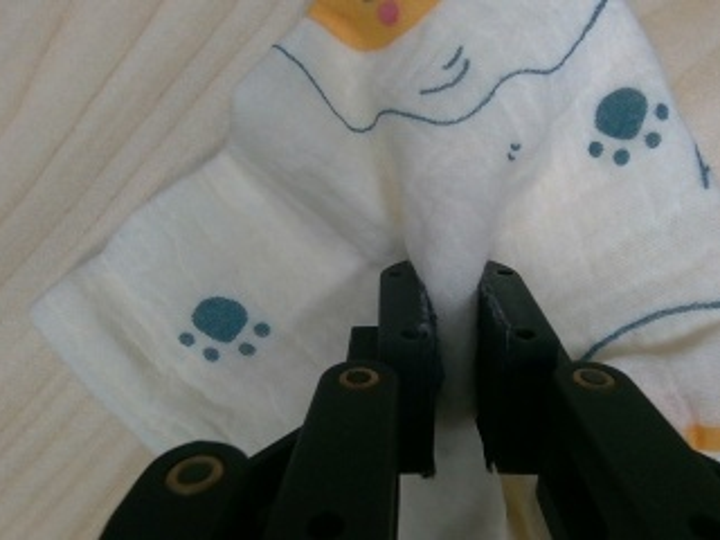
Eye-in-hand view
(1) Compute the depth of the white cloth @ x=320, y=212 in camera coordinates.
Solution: 98 millimeters, roughly.
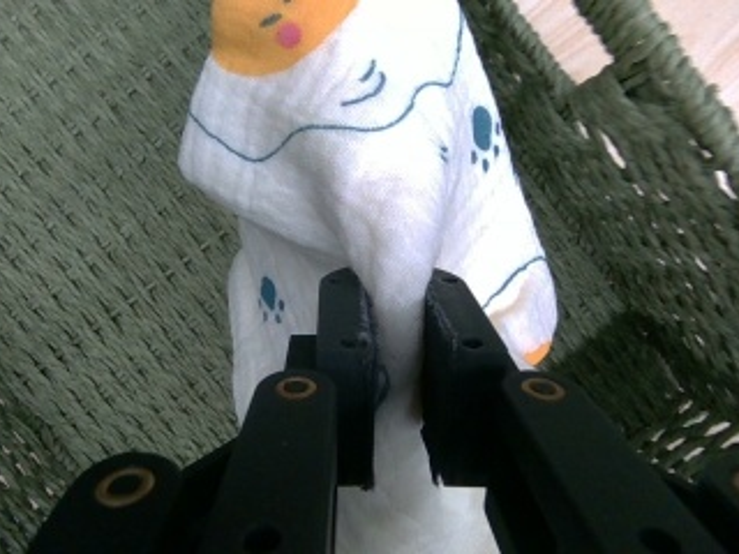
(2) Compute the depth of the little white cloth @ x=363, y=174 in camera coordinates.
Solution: 94 millimeters, roughly.
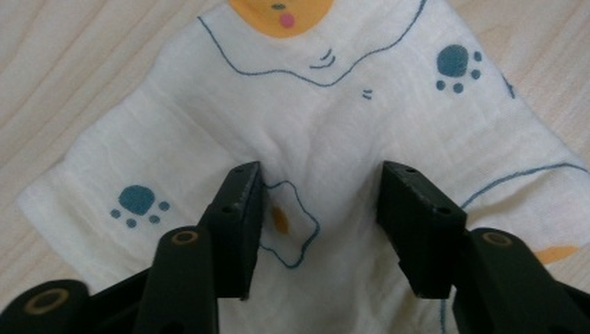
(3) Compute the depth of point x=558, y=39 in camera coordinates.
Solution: 111 millimeters, roughly.
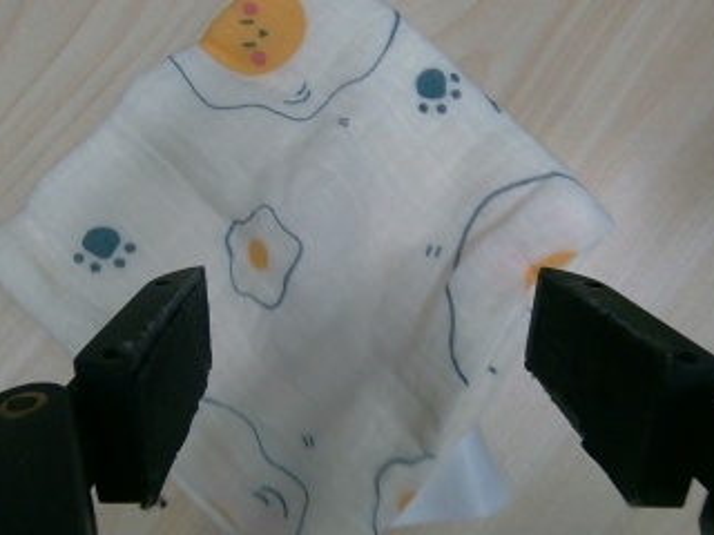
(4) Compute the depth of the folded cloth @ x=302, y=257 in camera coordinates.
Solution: 145 millimeters, roughly.
